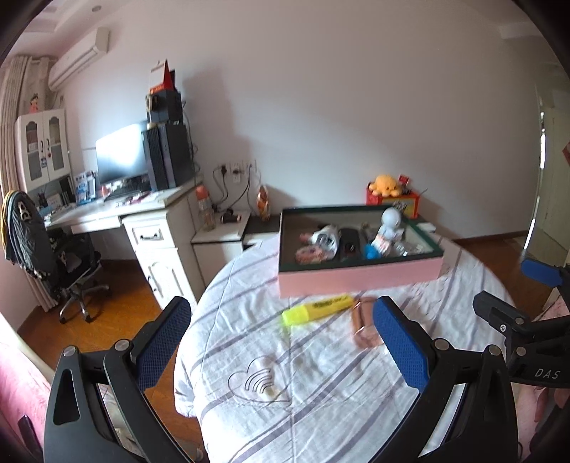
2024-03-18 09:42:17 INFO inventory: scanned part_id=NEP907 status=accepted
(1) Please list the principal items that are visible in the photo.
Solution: The photo shows a computer monitor, a black office chair, white cabinets, an air conditioner, an open pink-sided container of toys, and a surface covered in white cloth.
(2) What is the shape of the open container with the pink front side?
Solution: Rectangular
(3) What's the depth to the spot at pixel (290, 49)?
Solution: 1032 millimetres
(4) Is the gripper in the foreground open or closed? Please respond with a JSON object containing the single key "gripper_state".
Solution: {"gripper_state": "open"}
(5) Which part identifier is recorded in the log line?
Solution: The part identifier recorded in the log line is NEP907.
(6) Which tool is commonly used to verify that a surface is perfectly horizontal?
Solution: A spirit level
